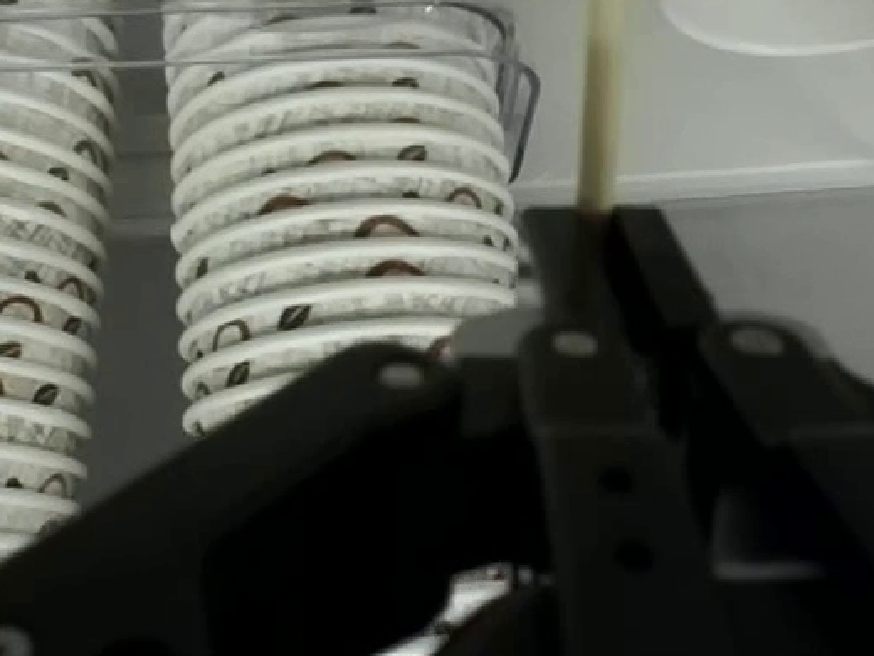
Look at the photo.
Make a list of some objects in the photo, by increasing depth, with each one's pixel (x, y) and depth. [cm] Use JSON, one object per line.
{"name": "patterned paper cup", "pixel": [323, 263], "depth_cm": 27.7}
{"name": "patterned paper cup", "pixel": [358, 219], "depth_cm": 28.1}
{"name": "patterned paper cup", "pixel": [338, 182], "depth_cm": 28.4}

